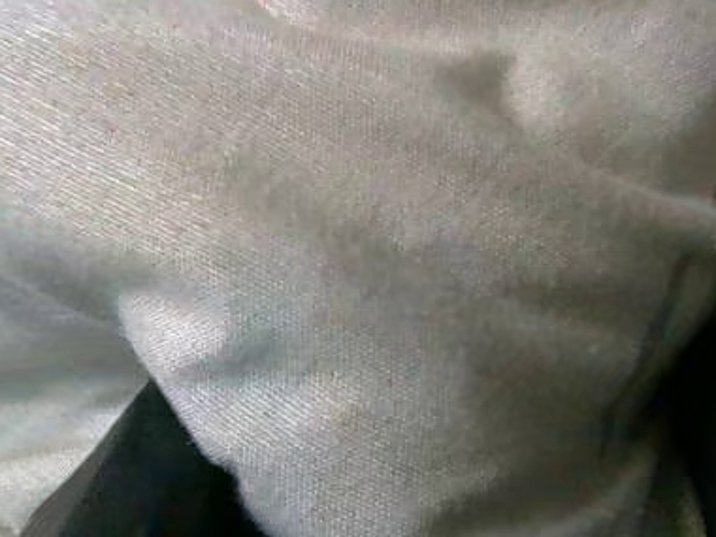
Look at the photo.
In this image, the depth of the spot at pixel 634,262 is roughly 6.3 cm.
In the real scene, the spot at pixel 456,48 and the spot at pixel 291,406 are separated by 3.2 cm, point to point.
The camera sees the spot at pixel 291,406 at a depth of 6.2 cm.
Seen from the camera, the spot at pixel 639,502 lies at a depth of 7.3 cm.
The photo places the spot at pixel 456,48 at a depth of 6.5 cm.
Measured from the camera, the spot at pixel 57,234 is 6.3 cm away.
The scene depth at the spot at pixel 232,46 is 6.4 cm.
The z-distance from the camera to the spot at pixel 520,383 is 6.1 cm.
